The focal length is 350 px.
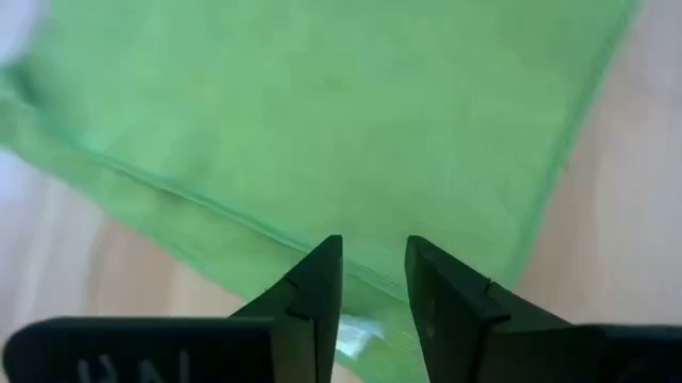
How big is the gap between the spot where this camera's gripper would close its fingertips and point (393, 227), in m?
0.047

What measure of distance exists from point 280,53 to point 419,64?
0.070m

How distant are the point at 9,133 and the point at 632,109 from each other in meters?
0.322

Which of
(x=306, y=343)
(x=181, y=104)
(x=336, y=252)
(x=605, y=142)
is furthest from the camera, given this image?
(x=181, y=104)

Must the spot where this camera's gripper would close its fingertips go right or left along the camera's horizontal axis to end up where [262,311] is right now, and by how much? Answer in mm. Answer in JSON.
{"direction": "left", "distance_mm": 24}

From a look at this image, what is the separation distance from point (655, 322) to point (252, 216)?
0.173 meters

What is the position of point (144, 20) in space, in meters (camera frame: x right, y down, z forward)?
(-0.113, -0.098, 0.193)

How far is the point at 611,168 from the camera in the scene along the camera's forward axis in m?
0.141

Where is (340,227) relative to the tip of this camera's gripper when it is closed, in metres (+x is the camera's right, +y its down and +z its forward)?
(-0.012, -0.004, 0.049)

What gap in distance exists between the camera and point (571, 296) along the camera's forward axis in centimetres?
13.8

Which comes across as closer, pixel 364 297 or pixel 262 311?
pixel 262 311

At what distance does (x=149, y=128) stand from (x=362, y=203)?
0.122 meters

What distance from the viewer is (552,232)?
143 millimetres

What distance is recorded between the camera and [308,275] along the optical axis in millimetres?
76

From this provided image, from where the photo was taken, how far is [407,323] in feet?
0.485

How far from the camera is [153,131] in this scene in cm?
18.2

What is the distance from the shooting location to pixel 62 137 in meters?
0.194

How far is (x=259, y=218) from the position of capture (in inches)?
6.53

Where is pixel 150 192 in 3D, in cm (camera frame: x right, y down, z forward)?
(-10.1, -0.1, 17.9)

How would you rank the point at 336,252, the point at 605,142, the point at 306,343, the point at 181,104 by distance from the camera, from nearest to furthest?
the point at 306,343 → the point at 336,252 → the point at 605,142 → the point at 181,104

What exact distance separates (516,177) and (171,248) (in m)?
0.167

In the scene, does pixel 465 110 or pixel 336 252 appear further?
pixel 465 110

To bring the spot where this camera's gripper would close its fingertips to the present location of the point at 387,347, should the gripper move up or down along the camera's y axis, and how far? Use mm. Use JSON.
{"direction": "down", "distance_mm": 47}

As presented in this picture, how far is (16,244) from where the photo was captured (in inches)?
7.47

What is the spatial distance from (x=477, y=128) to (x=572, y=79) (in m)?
0.045

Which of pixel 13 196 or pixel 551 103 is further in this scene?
pixel 13 196

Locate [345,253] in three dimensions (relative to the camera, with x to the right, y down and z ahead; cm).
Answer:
(0.1, 2.7, 15.7)
